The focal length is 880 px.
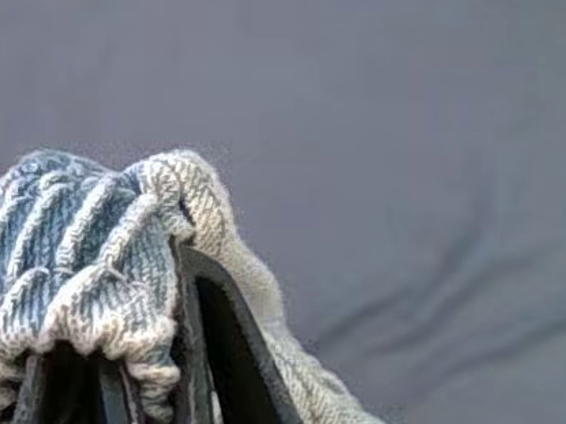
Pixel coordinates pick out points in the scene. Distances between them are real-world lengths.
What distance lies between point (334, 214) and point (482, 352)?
0.522ft

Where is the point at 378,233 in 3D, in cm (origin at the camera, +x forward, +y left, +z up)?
(77.3, -7.4, -1.9)

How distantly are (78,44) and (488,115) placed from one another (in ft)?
1.223

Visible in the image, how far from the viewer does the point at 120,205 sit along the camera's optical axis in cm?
12.6

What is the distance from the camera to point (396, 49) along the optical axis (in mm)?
868

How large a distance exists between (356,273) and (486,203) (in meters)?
0.127

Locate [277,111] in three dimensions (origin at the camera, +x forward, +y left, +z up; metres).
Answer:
(0.819, 0.010, 0.090)

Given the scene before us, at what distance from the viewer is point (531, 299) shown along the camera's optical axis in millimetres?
755

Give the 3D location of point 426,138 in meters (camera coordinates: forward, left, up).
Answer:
(0.824, -0.116, 0.062)

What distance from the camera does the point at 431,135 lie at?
2.712 feet

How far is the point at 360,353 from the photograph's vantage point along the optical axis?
0.722 meters

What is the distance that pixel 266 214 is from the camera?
2.509 ft

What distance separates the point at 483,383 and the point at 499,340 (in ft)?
0.128

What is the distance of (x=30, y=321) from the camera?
0.107 metres

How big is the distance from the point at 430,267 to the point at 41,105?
1.192 ft

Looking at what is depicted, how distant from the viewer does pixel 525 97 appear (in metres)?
0.856

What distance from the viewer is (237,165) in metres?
0.774
